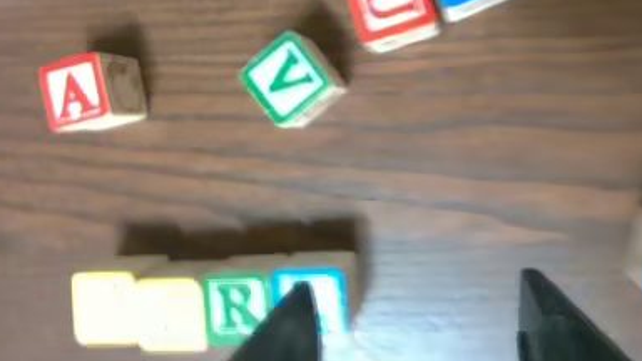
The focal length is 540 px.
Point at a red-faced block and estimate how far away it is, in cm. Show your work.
Location: (91, 84)
Edges: (85, 55), (100, 128)
Size in pixels = √((100 − 85)² + (128 − 55)²) = 75 px
True size ≈ 3.3 cm
Depth = focal length × true size ÷ size in pixels = 540 × 3.3 ÷ 75 = 23.8 cm
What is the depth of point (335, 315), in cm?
22.0
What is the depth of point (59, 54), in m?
0.269
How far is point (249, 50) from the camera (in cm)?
25.7
